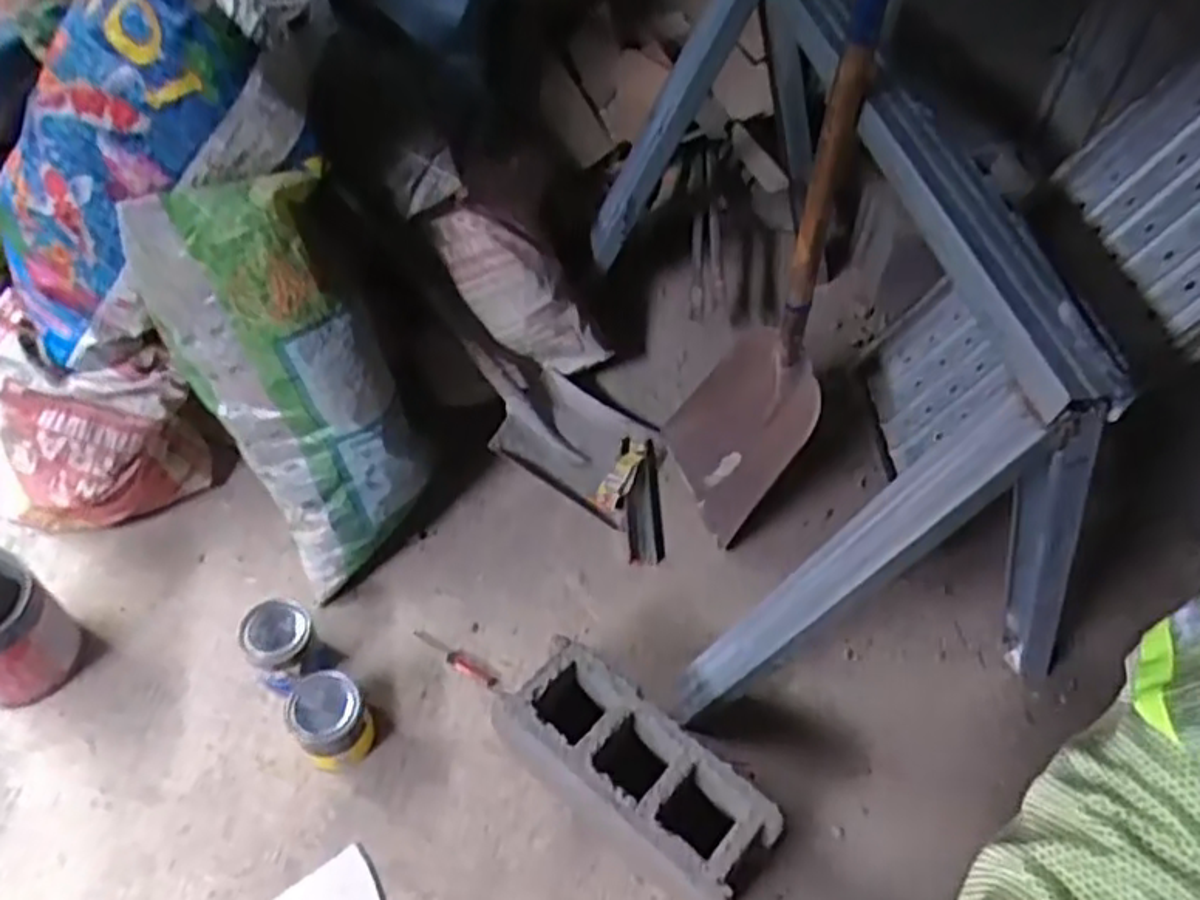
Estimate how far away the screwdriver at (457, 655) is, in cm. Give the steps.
Opposite edges: (414, 633), (499, 682)
Physical size parallel to the image plane ≈ 15.8 cm
Size in pixels = √((499 − 414)² + (682 − 633)²) = 98 px
Focal length ≈ 890 px
Distance from the camera = focal length × physical size ÷ size in pixels = 890 × 15.8 ÷ 98 = 143.5 cm
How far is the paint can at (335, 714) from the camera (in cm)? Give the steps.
Opposite edges: (307, 674), (352, 763)
Physical size parallel to the image plane ≈ 14.6 cm
Size in pixels = √((352 − 307)² + (763 − 674)²) = 100 px
Distance from the camera = focal length × physical size ÷ size in pixels = 890 × 14.6 ÷ 100 = 129.9 cm
